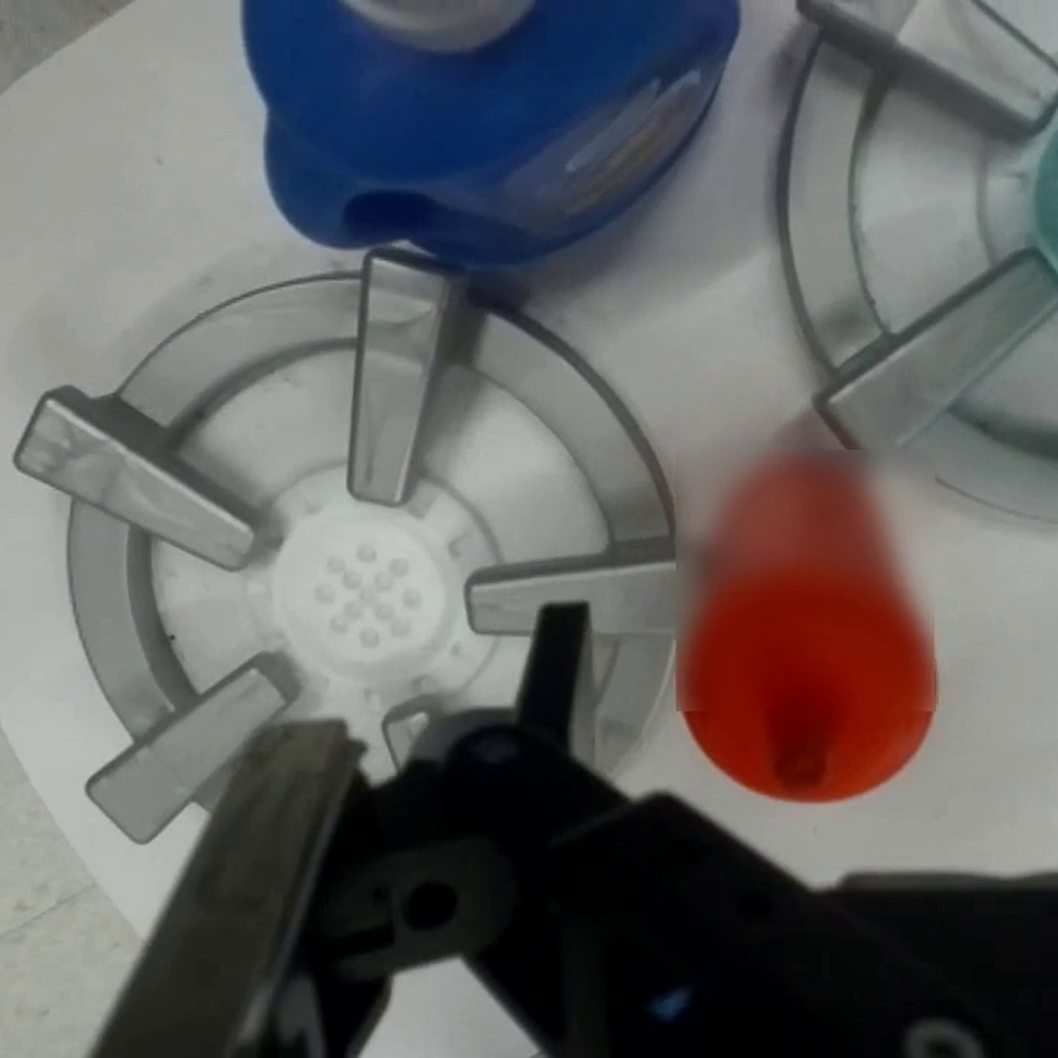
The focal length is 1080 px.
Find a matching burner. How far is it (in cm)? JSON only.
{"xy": [403, 391], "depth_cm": 20.5}
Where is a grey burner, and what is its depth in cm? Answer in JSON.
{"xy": [947, 353], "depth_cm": 19.6}
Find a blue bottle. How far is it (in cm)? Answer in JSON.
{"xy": [484, 132], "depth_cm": 12.3}
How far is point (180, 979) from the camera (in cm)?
8.3
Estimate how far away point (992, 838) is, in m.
0.24
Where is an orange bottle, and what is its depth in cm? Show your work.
Pixel: (807, 647)
Endpoints: (681, 681), (907, 589)
Size in pixels = sqrt((907 - 681)**2 + (681 - 589)**2) = 244 px
Real size ~ 3.2 cm
Distance from the camera = focal length * real size / size in pixels = 1080 * 3.2 / 244 = 14.2 cm
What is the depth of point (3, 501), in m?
0.24
